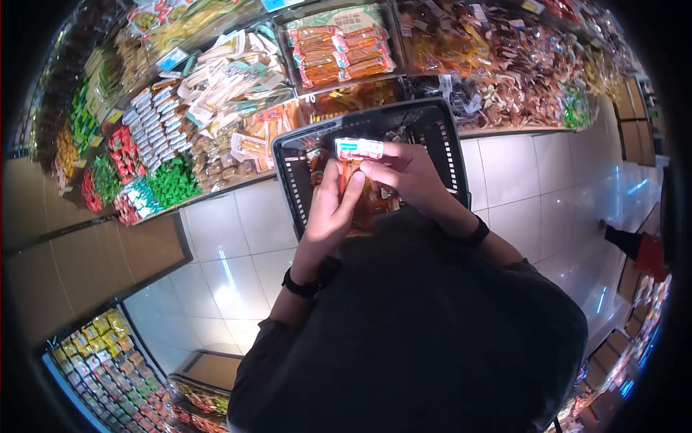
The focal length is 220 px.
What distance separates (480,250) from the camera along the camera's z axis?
30.6 centimetres

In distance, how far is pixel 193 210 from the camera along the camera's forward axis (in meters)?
1.578

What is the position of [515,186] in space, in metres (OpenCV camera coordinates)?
(1.394, -0.243, 1.332)

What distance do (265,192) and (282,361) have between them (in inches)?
49.05

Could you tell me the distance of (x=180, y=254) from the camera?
1627 millimetres

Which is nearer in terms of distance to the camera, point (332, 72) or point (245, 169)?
point (332, 72)

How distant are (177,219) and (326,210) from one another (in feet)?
6.208

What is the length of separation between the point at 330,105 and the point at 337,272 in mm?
524

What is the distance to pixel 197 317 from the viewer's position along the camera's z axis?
188.7cm

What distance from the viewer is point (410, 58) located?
17.20 inches

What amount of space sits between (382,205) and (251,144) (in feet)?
1.687

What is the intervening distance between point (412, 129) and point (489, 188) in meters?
1.076

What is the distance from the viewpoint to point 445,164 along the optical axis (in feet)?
1.892

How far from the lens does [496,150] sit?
4.290ft

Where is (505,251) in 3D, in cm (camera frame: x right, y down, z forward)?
(29.3, 6.2, 30.7)

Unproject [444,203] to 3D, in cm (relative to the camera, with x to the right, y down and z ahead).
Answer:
(14.4, -1.9, 28.0)

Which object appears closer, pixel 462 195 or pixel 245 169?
pixel 462 195

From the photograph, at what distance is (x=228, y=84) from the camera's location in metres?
0.442

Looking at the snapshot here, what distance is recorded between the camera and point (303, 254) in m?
0.327

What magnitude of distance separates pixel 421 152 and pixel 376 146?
62 millimetres
